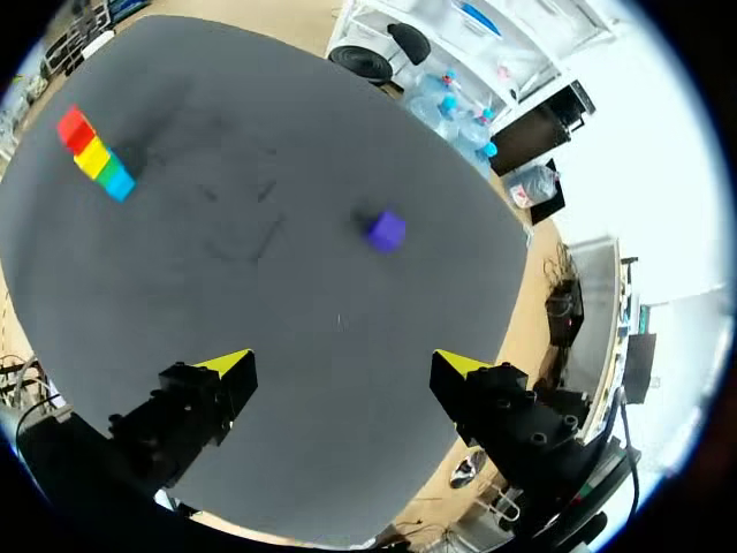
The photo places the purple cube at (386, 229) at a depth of 25 centimeters.
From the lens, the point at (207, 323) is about 21 centimeters away.
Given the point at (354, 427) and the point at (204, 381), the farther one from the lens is the point at (354, 427).
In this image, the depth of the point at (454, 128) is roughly 87 centimeters.
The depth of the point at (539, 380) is 140 centimeters.
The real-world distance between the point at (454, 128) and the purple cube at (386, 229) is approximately 94 centimeters.
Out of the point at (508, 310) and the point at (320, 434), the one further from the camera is the point at (508, 310).
